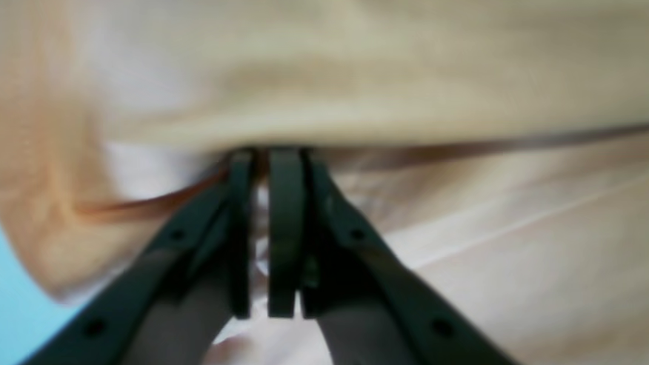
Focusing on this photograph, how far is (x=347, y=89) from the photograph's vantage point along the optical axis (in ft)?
0.359

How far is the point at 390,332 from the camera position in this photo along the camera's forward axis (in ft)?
0.213

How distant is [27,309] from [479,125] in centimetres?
16.2

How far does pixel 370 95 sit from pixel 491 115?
0.104 ft

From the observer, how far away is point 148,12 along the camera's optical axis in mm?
106

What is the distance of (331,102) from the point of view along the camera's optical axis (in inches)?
4.29

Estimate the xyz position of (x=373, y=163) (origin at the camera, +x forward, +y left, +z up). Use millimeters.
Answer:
(115, -13, 5)

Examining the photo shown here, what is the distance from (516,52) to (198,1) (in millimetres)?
84

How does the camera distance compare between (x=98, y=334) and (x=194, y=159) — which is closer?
(x=98, y=334)

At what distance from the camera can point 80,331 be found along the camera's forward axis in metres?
0.056

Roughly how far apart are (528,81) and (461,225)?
0.135 ft

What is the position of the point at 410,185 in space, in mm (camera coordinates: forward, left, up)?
(116, -23, -1)

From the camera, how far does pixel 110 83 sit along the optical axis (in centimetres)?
10.7

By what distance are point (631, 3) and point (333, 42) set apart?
7.2cm

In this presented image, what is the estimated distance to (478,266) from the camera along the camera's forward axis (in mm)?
120

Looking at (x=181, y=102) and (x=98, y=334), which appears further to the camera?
(x=181, y=102)

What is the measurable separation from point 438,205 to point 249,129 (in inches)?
2.23

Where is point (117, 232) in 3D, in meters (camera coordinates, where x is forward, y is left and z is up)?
(0.113, 0.062, -0.015)

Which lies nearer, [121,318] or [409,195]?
[121,318]

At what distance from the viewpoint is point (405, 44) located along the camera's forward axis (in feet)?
0.360

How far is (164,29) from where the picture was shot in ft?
0.349
